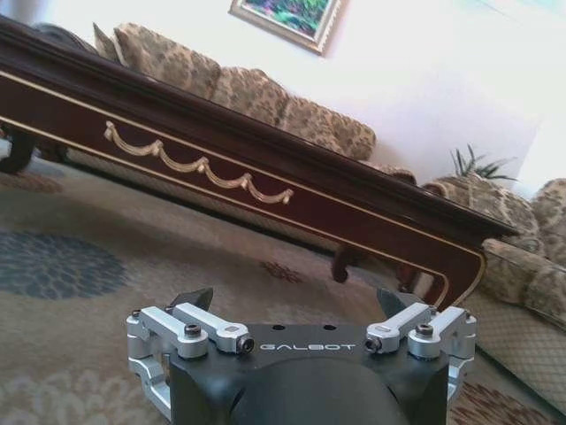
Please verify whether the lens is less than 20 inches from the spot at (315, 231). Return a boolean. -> false
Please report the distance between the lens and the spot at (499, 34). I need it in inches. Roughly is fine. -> approx. 115 inches
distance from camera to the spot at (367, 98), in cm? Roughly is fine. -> approx. 286 centimetres
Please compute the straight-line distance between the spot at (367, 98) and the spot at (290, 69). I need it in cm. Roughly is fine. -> approx. 68 centimetres
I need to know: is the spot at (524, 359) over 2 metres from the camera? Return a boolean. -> false
